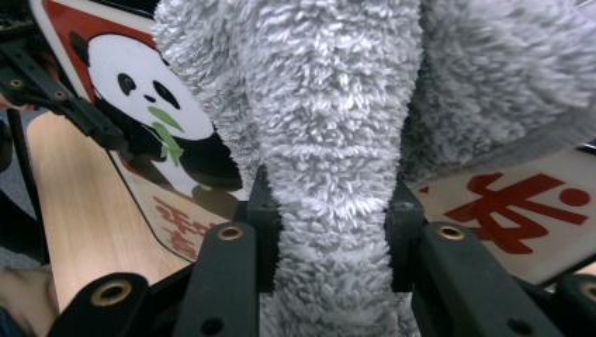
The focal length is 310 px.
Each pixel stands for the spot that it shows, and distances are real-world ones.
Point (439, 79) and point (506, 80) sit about 1.4 centimeters from each other.
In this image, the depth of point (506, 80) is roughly 6.4 centimeters.
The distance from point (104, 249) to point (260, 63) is 41.8 centimeters.
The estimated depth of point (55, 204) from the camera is 41.9 centimeters.
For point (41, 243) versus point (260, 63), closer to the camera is point (260, 63).
